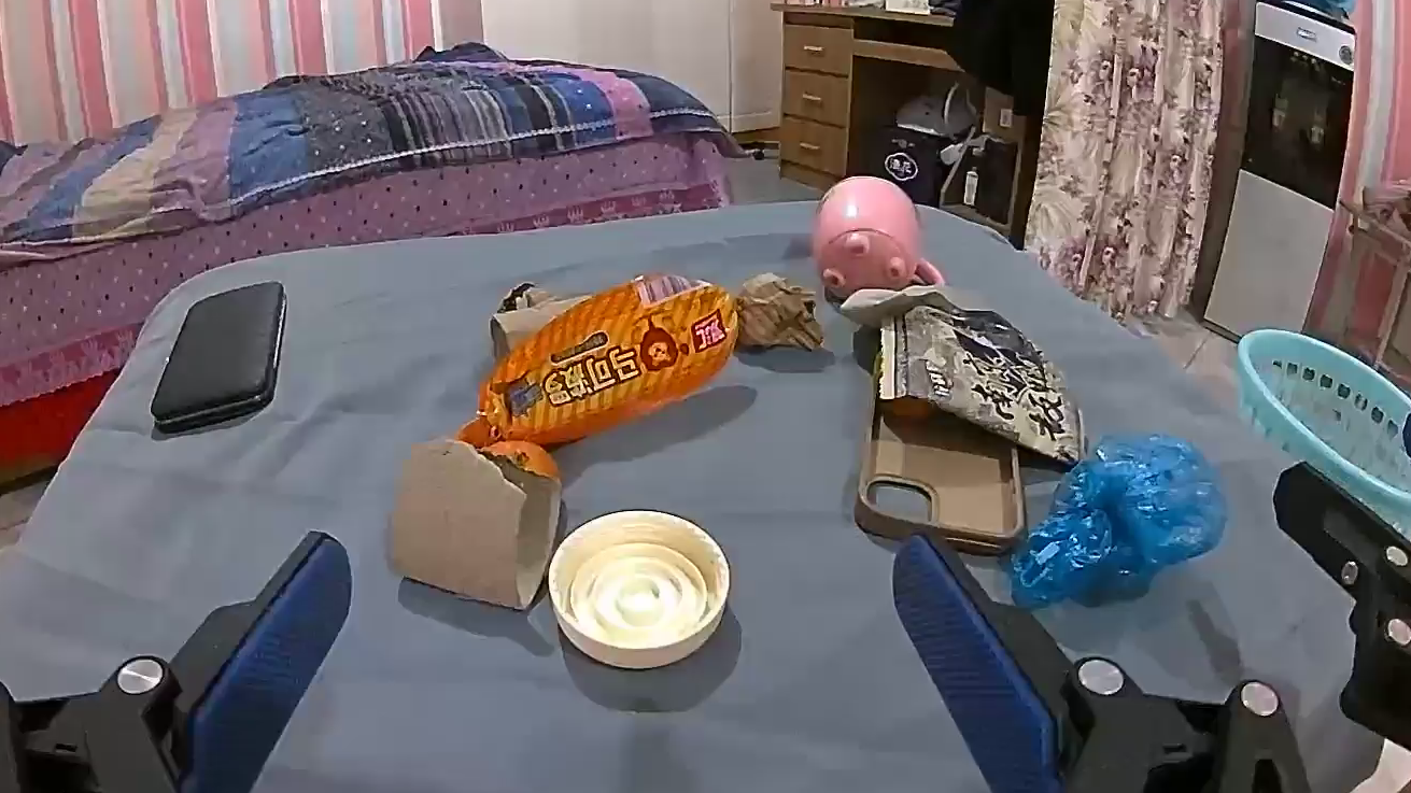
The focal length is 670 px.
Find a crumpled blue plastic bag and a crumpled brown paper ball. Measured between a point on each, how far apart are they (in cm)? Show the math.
Crumpled blue plastic bag: pixel (1117, 517), depth ≈ 19.5 cm
Crumpled brown paper ball: pixel (780, 310), depth ≈ 36.9 cm
Gap in the image plane ≈ 13.1 cm
Depth gap = 36.9 - 19.5 = 17.4 cm
Distance = √(gap in the image plane² + depth gap²) = √(13.1² + 17.4²) = 21.8 cm
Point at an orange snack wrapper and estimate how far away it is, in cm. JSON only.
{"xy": [606, 363], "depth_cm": 32.9}
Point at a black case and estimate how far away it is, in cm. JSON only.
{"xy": [220, 356], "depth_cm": 36.8}
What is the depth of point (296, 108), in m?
1.38
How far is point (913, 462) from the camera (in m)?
0.28
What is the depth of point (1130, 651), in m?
0.18
